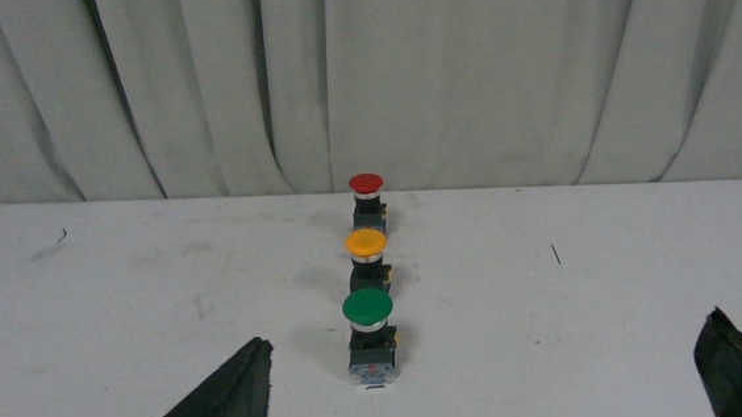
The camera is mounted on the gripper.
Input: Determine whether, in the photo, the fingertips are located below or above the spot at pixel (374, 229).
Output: below
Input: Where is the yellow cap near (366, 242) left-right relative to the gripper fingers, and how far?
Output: left by 6 cm
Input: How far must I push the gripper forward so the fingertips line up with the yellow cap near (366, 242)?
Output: 32 cm
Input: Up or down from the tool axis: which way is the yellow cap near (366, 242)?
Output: down
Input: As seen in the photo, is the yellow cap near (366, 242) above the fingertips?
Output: yes
